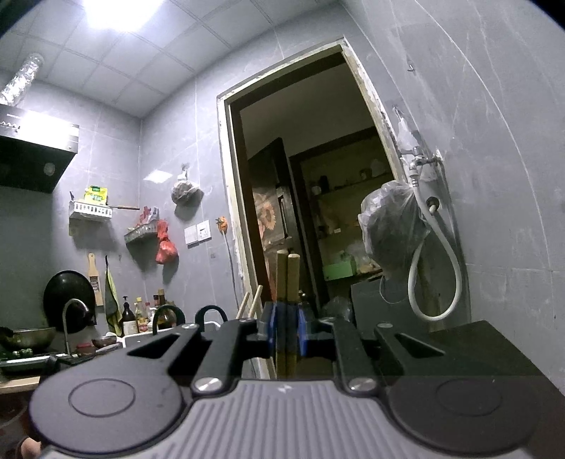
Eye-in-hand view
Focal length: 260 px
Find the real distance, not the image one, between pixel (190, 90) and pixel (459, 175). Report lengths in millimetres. 1575 mm
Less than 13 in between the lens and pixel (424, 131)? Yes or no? no
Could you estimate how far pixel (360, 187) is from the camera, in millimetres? 2146 mm
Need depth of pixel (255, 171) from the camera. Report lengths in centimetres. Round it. 204 cm
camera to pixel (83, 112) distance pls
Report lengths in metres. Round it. 1.14 m
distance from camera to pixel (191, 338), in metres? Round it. 0.08 m
